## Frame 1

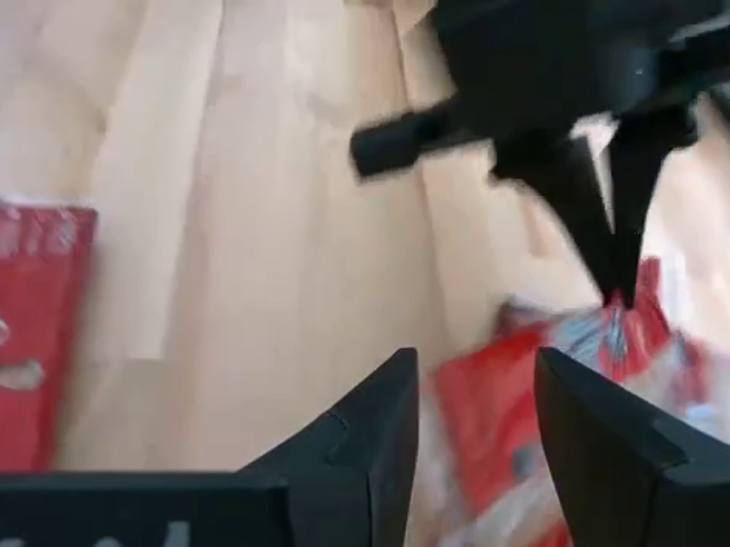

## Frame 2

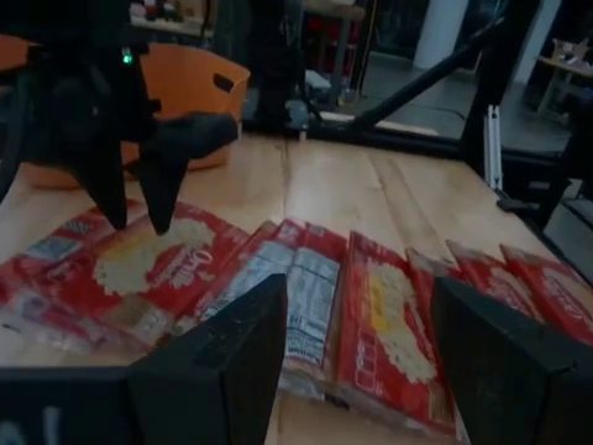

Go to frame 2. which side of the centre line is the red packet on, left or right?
Right.
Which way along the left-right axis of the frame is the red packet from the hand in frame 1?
Left.
